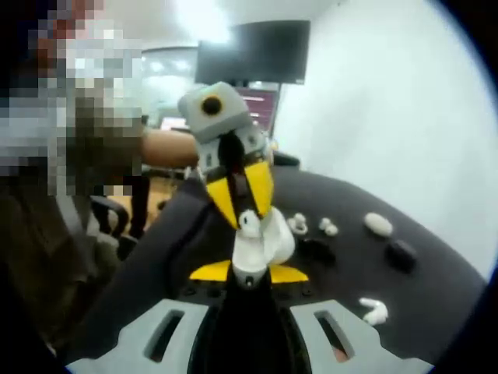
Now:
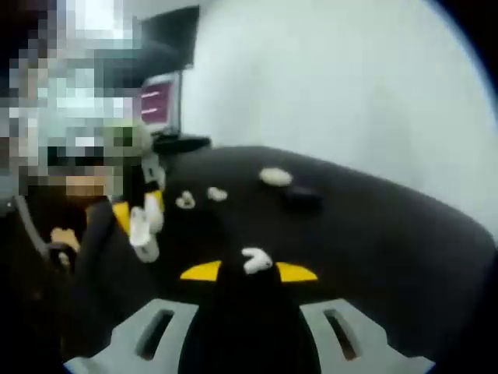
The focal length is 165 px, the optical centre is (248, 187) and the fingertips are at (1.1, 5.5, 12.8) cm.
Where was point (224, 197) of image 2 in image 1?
[335, 232]
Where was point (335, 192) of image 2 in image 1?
[430, 257]
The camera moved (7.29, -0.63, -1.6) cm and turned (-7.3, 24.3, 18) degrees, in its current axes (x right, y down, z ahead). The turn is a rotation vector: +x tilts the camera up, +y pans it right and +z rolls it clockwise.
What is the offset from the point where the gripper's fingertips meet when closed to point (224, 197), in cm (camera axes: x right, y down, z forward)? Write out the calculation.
Same point in image 1: (335, 232)
Lens distortion: too large to triangulate
Estimated depth ≈ 25.2 cm
Right of the camera = (x - centre x) × depth / focal length = (224 - 248) × 25.2 / 165 = -3.7 cm
Down from the camera = (y - centre y) × depth / focal length = (197 - 187) × 25.2 / 165 = 1.5 cm
Offset = (right, down, depth) - fingertips = (-3.7, 1.5, 25.2) - (1.1, 5.5, 12.8) = (-4.8, -4.0, 12.4) cm
Between the fingers? no
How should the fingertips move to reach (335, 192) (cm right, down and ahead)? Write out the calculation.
Same point in image 1: (430, 257)
Lens distortion: too large to triangulate
Estimated depth ≈ 28.3 cm
Right of the camera ≈ 16.5 cm
Down from the camera ≈ 1.0 cm
Offset = (right, down, depth) - fingertips = (16.5, 1.0, 28.3) - (1.1, 5.5, 12.8) = (15.4, -4.5, 15.5) cm
Between the fingers? no
